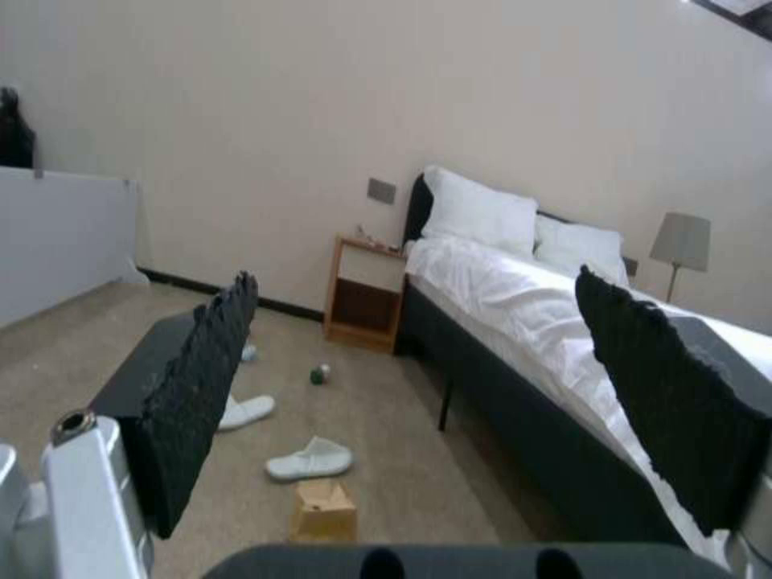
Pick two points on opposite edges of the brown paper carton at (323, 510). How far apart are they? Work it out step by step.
Physical size ≈ 13.5 cm
Endpoints: (295, 510), (356, 510)
Size in the image = 356 − 295 = 61 px
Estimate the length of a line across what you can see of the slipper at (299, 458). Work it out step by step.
Physical size ≈ 24.6 cm
Endpoints: (266, 462), (350, 453)
Size in the image = √((350 − 266)² + (462 − 453)²) = 84 px
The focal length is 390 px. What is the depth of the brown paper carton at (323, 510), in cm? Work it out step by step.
Depth = focal length × physical size ÷ size in the image = 390 × 13.5 ÷ 61 = 86.3 cm
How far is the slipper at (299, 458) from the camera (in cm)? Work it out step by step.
Depth = focal length × physical size ÷ size in the image = 390 × 24.6 ÷ 84 = 114.2 cm
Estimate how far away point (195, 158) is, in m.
2.236
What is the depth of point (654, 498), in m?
0.686
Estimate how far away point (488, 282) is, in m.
1.319
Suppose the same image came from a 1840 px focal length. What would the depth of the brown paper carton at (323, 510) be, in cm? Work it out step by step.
Depth = focal length × physical size ÷ size in the image = 1840 × 13.5 ÷ 61 = 407.2 cm
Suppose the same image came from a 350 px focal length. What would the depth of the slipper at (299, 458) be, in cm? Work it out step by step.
Depth = focal length × physical size ÷ size in the image = 350 × 24.6 ÷ 84 = 102.5 cm
